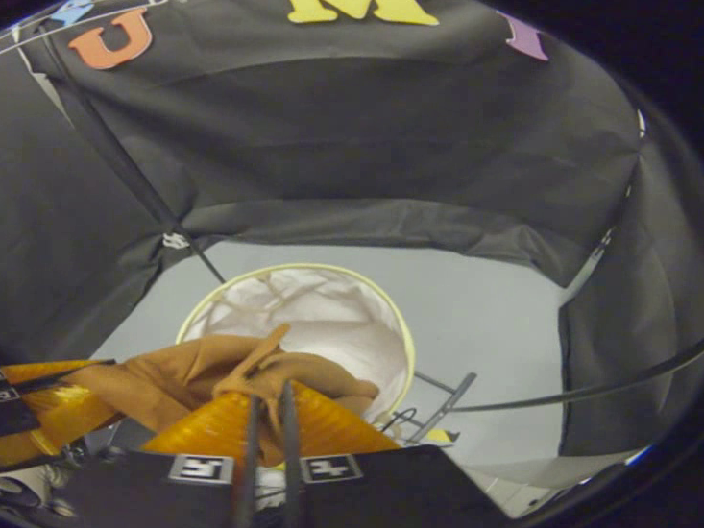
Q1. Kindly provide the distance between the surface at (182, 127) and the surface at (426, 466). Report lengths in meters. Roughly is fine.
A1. 0.84

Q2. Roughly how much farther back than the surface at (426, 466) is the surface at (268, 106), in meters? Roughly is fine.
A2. 0.57

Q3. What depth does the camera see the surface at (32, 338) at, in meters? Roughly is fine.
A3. 0.53

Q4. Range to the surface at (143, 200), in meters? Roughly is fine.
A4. 0.71

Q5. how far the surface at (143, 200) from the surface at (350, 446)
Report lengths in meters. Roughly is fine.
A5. 0.94

